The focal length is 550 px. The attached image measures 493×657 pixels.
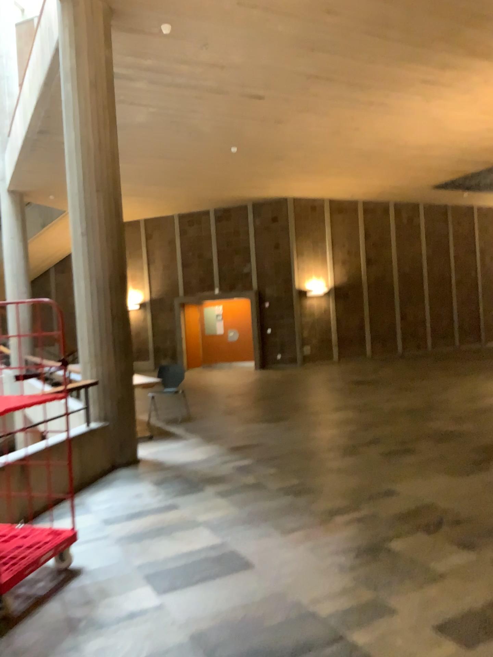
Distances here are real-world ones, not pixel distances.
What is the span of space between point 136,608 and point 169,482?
211 centimetres

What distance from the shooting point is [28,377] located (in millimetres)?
3500

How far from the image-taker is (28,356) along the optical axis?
3537 mm

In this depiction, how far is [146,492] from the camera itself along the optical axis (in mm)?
4668

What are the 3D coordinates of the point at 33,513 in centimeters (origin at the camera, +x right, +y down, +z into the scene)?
(-156, 136, 403)

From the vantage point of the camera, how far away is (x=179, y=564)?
330cm

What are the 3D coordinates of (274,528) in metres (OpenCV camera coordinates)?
(0.19, 1.38, 3.78)

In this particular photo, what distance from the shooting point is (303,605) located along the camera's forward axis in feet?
9.06

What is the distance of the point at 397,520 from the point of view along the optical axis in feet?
12.4

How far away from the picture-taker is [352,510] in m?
4.03

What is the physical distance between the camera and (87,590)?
306 centimetres

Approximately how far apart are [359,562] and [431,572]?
1.30ft

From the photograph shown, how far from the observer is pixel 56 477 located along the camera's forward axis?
3486 millimetres

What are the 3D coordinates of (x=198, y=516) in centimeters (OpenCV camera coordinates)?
(-37, 140, 411)
